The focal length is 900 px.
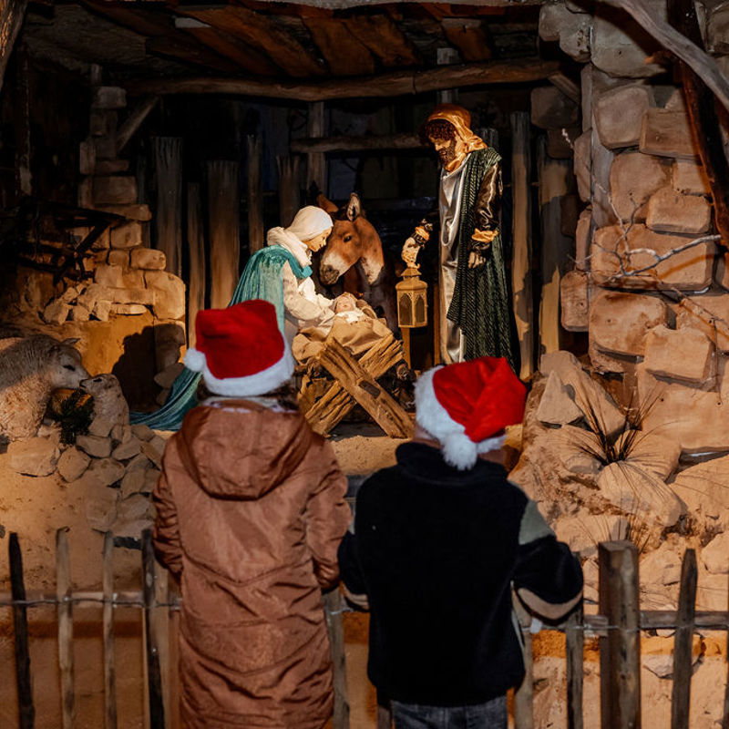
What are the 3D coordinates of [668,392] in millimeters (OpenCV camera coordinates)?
(1731, 158, 5145)

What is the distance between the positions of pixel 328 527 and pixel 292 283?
441 cm

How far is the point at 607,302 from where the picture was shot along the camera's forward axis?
211 inches

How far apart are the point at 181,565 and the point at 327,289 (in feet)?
20.4

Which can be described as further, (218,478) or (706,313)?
(706,313)

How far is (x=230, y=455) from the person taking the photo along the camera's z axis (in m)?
2.50

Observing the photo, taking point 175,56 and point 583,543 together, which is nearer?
point 583,543

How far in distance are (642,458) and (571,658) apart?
7.68 ft

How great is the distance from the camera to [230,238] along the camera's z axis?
362 inches

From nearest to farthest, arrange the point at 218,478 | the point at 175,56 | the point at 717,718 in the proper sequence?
the point at 218,478, the point at 717,718, the point at 175,56

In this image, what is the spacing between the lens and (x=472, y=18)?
7203mm

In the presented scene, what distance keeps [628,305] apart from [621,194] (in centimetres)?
65

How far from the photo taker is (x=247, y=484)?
2.49m

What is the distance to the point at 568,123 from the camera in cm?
814

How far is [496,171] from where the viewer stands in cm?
698

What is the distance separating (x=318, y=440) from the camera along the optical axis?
2.67m

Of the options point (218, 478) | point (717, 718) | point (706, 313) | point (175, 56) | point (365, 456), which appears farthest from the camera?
point (175, 56)

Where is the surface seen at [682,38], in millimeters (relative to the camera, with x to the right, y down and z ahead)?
(1354, -1389, 3852)

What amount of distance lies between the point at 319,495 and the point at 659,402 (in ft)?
10.3

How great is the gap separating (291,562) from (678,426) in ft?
10.5

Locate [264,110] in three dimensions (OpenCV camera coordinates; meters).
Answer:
(-1.24, -3.16, 11.24)

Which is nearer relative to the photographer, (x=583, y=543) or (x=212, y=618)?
(x=212, y=618)

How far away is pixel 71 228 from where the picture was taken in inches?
323
